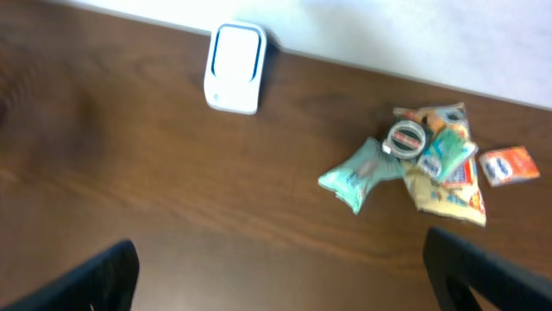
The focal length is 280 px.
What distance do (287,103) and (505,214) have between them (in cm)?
41.0

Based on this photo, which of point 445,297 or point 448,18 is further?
point 448,18

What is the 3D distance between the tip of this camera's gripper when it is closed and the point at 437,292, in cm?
5.3

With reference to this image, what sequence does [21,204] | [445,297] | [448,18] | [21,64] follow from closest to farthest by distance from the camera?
[445,297]
[448,18]
[21,204]
[21,64]

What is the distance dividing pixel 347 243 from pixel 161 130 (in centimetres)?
35.8

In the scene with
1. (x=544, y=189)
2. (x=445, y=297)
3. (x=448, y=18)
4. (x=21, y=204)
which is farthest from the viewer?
(x=544, y=189)

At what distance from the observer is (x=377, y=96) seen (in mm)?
515

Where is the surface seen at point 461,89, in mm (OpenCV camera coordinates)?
(357, -123, 526)

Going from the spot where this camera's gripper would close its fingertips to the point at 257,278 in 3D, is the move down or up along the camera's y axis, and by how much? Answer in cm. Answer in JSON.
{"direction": "down", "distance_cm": 15.1}

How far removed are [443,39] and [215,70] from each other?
35.7 cm

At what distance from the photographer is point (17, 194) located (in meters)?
0.440

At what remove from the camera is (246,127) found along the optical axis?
48.7cm

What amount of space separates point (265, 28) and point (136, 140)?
11.63 inches

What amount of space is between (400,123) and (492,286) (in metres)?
0.407

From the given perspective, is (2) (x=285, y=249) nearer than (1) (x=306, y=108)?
Yes

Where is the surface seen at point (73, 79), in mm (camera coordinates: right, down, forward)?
(-363, -137, 503)

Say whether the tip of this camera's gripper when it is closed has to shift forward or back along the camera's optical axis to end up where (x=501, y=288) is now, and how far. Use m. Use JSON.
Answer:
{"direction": "back", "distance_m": 0.034}

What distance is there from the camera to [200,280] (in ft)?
1.358

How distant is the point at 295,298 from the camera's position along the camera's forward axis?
0.411 m

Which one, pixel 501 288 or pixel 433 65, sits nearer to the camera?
pixel 501 288

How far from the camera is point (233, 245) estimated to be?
0.430 m

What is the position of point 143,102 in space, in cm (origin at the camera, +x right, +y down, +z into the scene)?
(-23.0, -9.2, 49.5)

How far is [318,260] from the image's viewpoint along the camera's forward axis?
428mm

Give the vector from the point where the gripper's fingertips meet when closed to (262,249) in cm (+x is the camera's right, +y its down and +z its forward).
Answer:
(-1.6, 11.1, 33.5)

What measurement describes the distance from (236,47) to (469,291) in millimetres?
434

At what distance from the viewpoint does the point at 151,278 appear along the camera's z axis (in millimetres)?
412

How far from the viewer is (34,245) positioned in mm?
419
